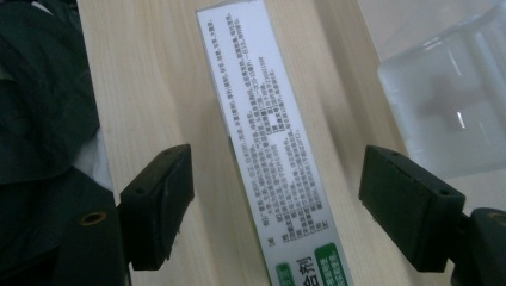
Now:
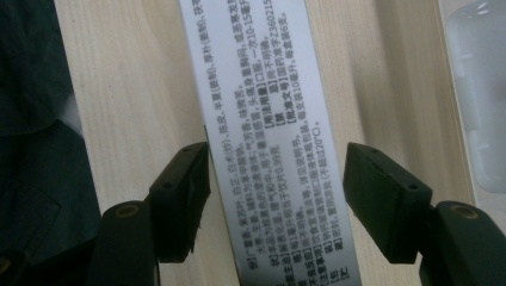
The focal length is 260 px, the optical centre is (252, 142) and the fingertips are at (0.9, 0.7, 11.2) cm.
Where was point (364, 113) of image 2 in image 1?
[336, 138]
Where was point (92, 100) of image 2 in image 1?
[117, 142]
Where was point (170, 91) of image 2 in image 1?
[181, 131]
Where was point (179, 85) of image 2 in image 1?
[189, 125]
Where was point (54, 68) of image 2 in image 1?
[72, 121]
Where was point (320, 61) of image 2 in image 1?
[298, 101]
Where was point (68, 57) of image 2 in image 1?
[98, 109]
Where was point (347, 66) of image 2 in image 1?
[319, 104]
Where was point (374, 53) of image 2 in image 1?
[337, 93]
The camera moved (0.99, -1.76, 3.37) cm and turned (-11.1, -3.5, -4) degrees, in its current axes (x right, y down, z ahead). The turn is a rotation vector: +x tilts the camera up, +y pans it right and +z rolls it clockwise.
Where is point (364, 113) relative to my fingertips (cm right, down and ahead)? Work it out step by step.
Match in image 1: (336, 138)
Lens distortion: small
Without the rotation = (336, 138) rotated by (11.1, 3.5, 4) degrees = (358, 93)
Disparity in y = 93 - 113 = -20 px
Pixels from centre = 93 - 142 = -49 px
Depth = (focal length × move down - pixels from centre × move ahead) / disparity = (260 × (-1.76) - (-49) × 3.37) / (-20) = (-457.6 - (-165.13)) / (-20) = -292.47 / (-20) = 14.6 cm
Right of the camera = (x - centre x) × depth / focal length = (364 - 252) × 14.6 / 260 = 6.3 cm
Down from the camera = (y - centre y) × depth / focal length = (113 - 142) × 14.6 / 260 = -1.6 cm
Offset = (right, down, depth) - fingertips = (6.3, -1.6, 14.6) - (0.9, 0.7, 11.2) = (5.4, -2.3, 3.4) cm
Is that point where the fingertips would close? no
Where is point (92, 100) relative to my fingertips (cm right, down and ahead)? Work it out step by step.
Match in image 1: (117, 142)
Lens distortion: small
Without the rotation = (117, 142) rotated by (11.1, 3.5, 4) degrees = (136, 83)
Disparity in x = 136 - 92 = 44 px
Pixels from centre = 136 - 252 = -116 px
Depth = (focal length × move right - pixels from centre × move ahead) / disparity = (260 × 0.99 - (-116) × 3.37) / 44 = (257.4 - (-390.92)) / 44 = 648.32 / 44 = 14.7 cm
Right of the camera = (x - centre x) × depth / focal length = (92 - 252) × 14.7 / 260 = -9.0 cm
Down from the camera = (y - centre y) × depth / focal length = (100 - 142) × 14.7 / 260 = -2.4 cm
Offset = (right, down, depth) - fingertips = (-9.0, -2.4, 14.7) - (0.9, 0.7, 11.2) = (-9.9, -3.1, 3.5) cm
Is that point where the fingertips would close? no
